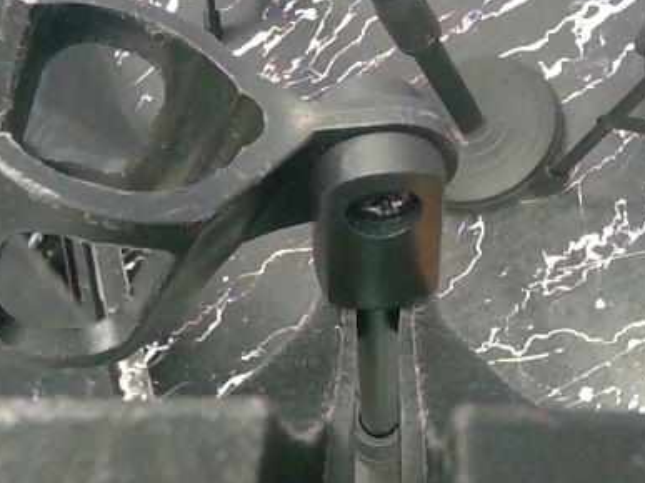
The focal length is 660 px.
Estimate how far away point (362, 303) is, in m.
0.108
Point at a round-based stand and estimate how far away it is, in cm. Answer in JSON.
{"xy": [509, 152], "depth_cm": 39.9}
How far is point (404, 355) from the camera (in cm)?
9.7
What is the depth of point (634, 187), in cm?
37.6
